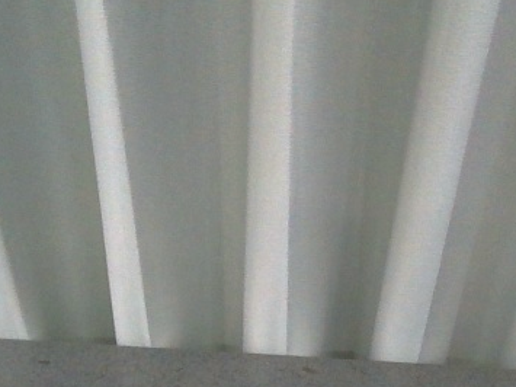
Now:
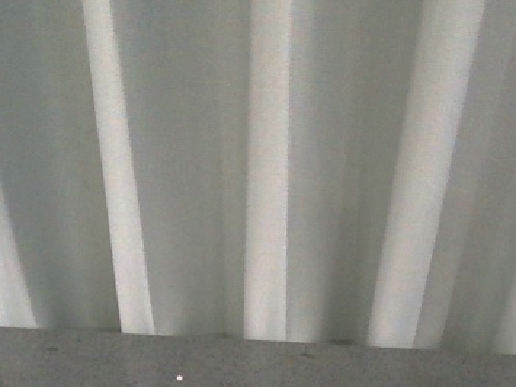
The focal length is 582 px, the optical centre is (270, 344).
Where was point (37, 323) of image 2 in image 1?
[29, 334]
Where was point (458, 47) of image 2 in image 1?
[469, 52]
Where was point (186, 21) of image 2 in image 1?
[184, 22]
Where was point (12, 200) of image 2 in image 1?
[2, 207]
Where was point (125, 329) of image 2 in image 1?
[120, 341]
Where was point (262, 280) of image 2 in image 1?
[262, 291]
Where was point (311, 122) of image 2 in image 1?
[315, 130]
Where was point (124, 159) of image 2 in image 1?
[118, 166]
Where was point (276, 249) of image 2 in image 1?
[277, 260]
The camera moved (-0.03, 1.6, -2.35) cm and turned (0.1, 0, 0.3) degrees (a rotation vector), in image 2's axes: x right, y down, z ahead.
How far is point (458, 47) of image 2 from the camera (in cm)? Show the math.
Match in image 1: (469, 52)
Lens distortion: small
Corrected for the turn = (469, 52) rotated by (-0.1, 0, -0.3) degrees = (467, 52)
Parallax in x = 467 - 458 = 9 px, too small to triangulate
Depth ≈ 49.2 cm
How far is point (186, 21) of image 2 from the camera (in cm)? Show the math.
Match in image 1: (184, 22)
Lens distortion: small
Corrected for the turn = (184, 22) rotated by (-0.1, 0, -0.3) degrees = (182, 24)
Parallax in x = 182 - 186 = -4 px, too small to triangulate
Depth ≈ 52.3 cm
